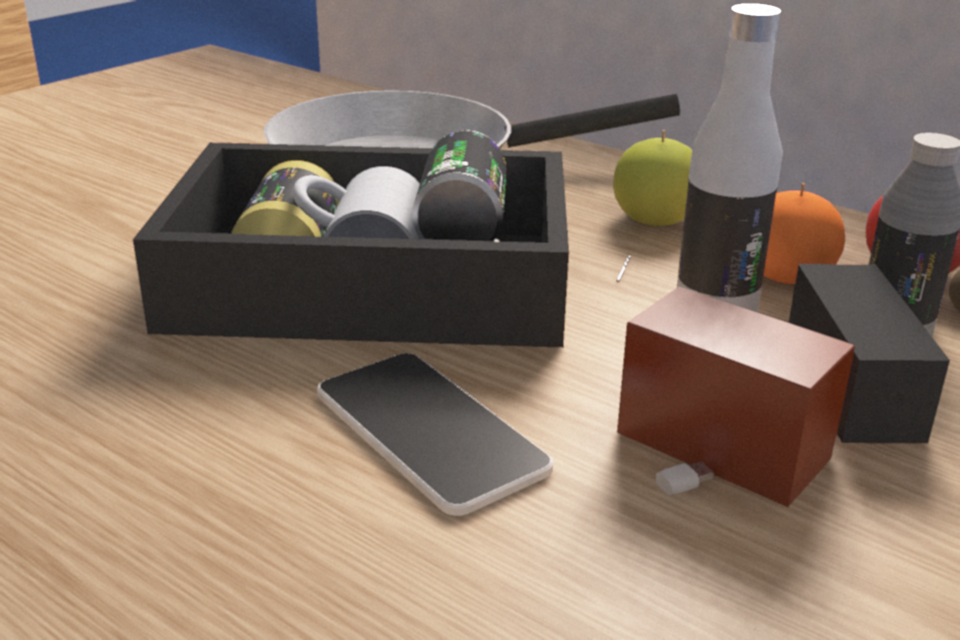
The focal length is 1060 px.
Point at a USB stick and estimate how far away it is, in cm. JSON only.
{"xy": [683, 477], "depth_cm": 61.1}
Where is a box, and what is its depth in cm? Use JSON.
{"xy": [733, 392], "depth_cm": 59.7}
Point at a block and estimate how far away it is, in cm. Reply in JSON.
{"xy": [883, 352], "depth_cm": 63.9}
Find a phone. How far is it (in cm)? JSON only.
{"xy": [435, 433], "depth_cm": 64.9}
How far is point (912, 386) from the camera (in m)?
0.640
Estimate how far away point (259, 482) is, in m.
0.618
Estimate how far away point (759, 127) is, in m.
0.693
